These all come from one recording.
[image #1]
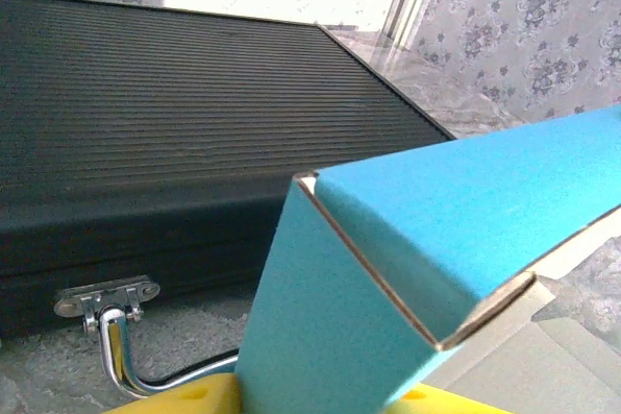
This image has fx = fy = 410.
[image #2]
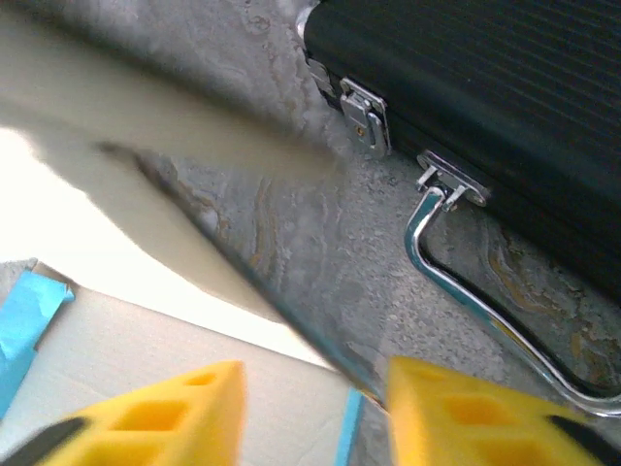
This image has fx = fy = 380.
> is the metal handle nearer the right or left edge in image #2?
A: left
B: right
B: right
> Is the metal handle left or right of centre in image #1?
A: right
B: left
B: left
